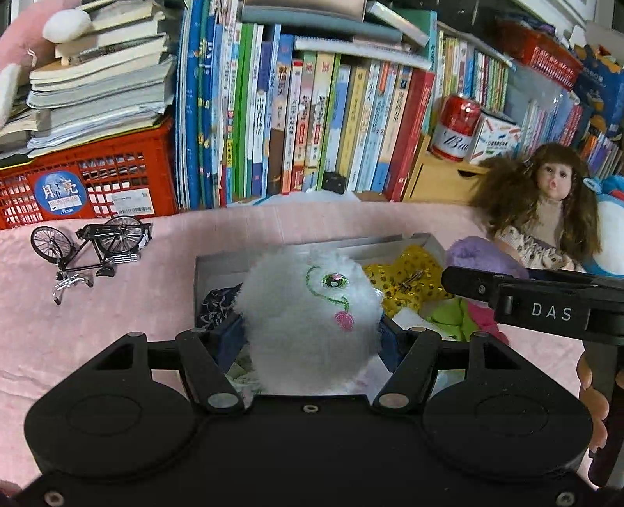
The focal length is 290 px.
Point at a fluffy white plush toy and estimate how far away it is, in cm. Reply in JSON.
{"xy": [312, 312], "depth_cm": 12.5}
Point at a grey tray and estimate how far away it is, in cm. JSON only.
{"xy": [218, 272], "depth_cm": 31.0}
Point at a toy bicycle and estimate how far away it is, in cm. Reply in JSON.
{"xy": [90, 246], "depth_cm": 30.5}
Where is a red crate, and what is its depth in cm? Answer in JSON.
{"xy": [90, 187], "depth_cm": 31.7}
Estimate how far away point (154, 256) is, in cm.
32.3
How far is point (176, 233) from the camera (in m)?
0.356
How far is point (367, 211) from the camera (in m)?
0.453
